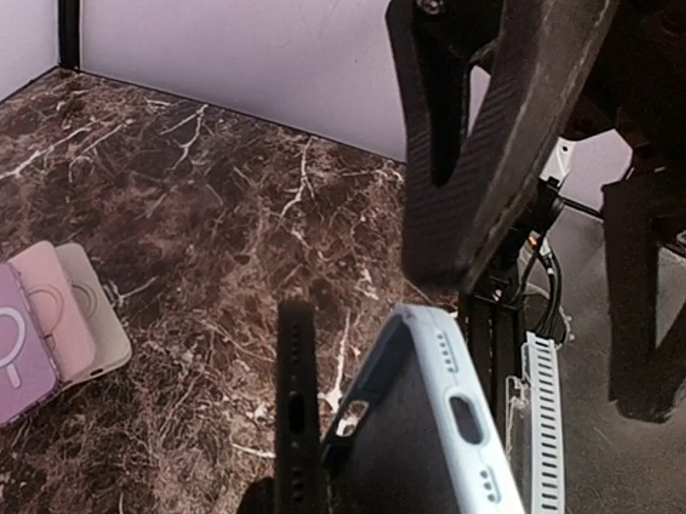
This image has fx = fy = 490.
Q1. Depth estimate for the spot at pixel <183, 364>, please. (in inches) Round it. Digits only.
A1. 16

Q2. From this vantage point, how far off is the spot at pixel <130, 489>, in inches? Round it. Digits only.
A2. 12

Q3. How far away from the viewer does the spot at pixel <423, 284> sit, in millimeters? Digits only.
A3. 77

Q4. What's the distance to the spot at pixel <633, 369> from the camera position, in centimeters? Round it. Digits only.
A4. 10

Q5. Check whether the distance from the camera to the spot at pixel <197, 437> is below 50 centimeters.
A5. Yes.

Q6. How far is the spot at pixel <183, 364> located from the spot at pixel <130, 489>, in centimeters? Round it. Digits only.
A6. 12

